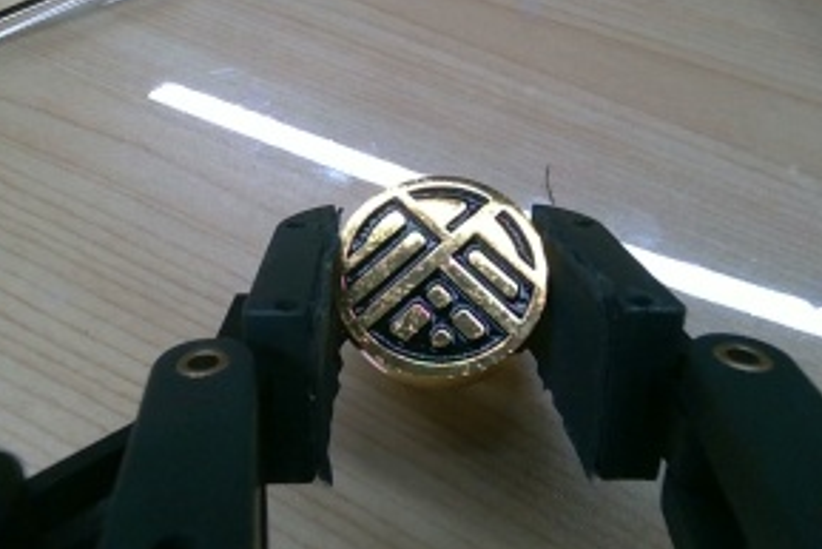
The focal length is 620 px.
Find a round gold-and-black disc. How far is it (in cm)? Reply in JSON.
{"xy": [442, 254], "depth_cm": 9.2}
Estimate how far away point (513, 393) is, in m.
0.117
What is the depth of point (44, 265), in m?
0.136
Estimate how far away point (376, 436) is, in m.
0.115
